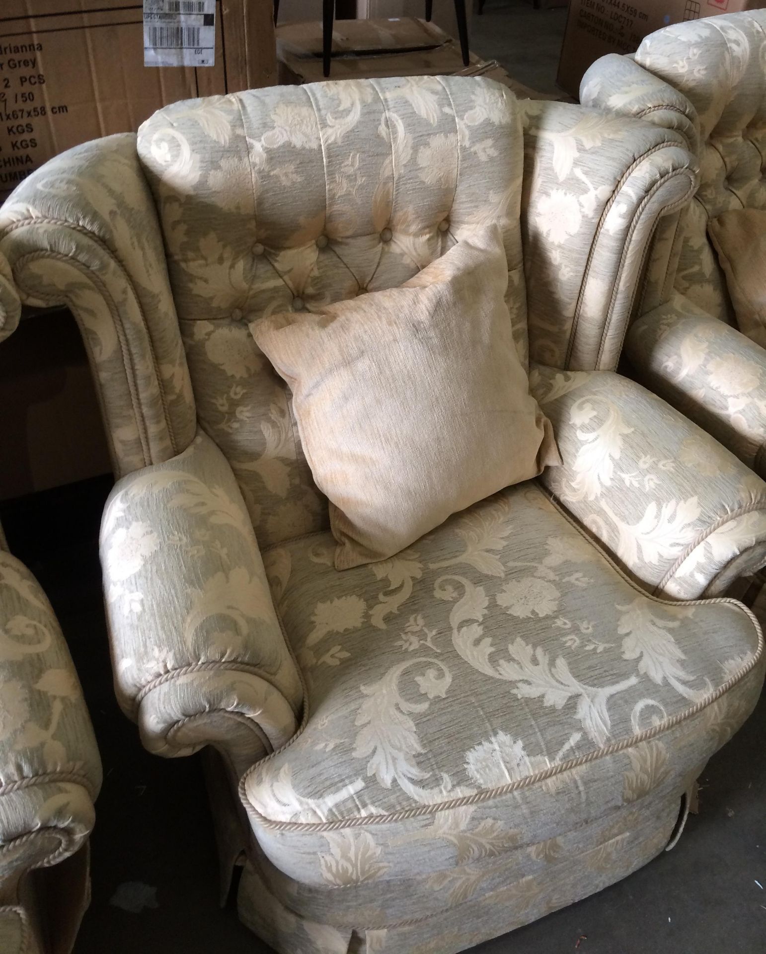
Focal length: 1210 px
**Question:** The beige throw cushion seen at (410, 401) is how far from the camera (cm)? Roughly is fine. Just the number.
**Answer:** 167

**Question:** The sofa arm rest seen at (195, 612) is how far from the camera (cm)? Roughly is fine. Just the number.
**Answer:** 145

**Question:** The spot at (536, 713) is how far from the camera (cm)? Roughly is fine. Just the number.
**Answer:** 152

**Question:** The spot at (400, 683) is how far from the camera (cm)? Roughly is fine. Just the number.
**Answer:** 155

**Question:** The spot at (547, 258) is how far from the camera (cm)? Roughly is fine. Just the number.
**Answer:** 186

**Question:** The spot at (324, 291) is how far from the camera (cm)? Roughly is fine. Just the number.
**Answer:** 177

